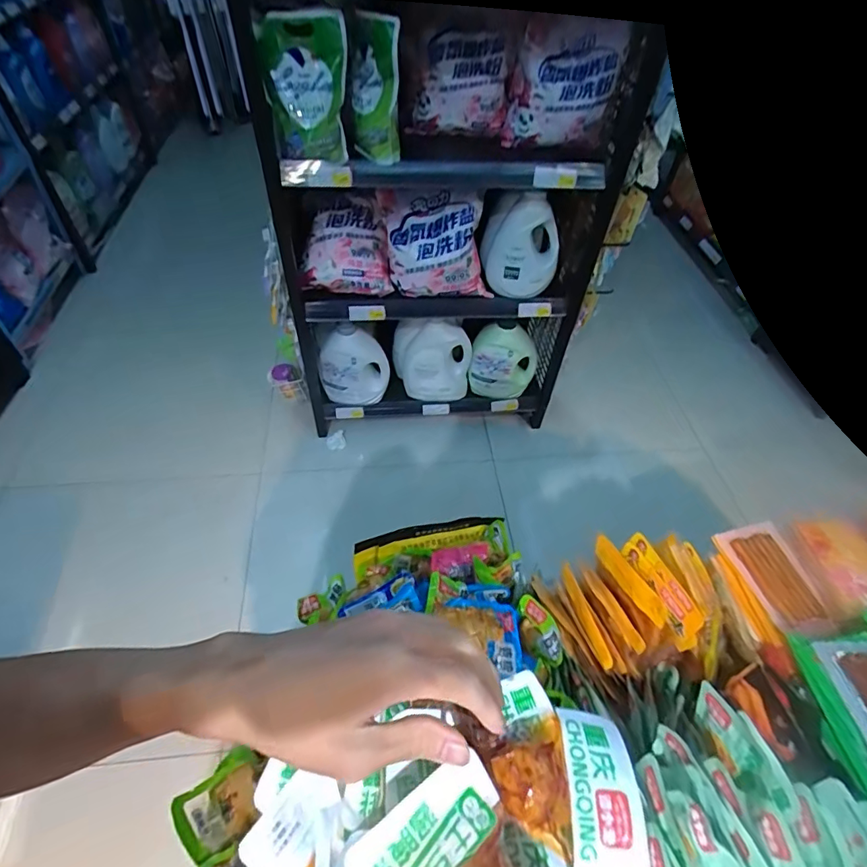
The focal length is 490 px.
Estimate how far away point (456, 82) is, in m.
1.122
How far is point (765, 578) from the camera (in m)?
0.484
